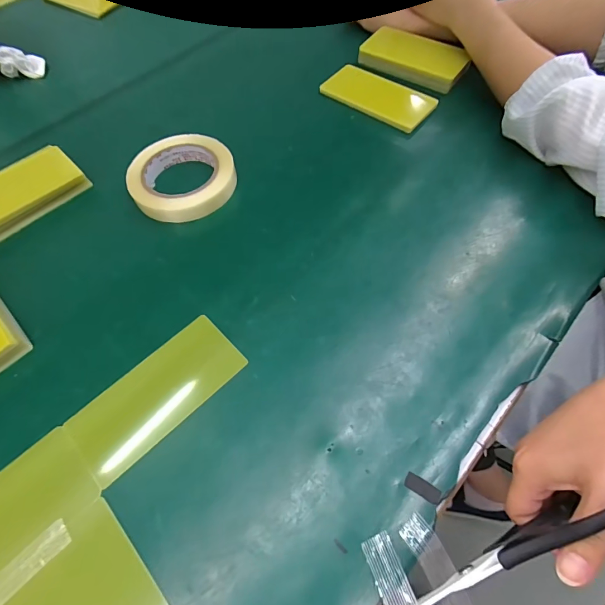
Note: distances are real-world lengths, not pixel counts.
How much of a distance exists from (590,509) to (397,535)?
114 mm

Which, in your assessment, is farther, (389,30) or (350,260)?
(389,30)

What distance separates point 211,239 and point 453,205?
25.4cm

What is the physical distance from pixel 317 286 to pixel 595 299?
0.402m

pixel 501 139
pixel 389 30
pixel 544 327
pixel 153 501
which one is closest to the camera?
pixel 153 501

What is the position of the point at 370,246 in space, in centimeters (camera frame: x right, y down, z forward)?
(6.8, -5.6, 36.9)

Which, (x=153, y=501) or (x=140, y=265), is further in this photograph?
(x=140, y=265)

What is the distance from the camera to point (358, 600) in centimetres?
23.8

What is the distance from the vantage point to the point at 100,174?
0.438 metres

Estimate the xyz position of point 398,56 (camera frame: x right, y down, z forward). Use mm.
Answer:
(128, -327, 491)

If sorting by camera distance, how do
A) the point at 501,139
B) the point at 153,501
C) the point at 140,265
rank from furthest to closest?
the point at 501,139, the point at 140,265, the point at 153,501

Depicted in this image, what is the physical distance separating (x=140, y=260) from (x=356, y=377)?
24.6 centimetres

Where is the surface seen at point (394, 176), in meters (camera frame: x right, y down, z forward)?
(0.103, -0.141, 0.414)

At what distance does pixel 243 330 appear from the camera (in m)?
0.335

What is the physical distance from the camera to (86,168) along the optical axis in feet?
1.449

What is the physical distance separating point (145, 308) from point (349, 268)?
0.197m

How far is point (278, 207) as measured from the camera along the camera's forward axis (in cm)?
40.4

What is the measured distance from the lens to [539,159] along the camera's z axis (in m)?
0.407

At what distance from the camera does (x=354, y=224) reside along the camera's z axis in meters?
0.385

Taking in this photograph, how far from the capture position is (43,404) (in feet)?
0.995

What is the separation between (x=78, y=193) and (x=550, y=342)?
0.501m

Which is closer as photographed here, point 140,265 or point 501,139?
point 140,265

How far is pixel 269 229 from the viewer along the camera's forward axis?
0.390 meters
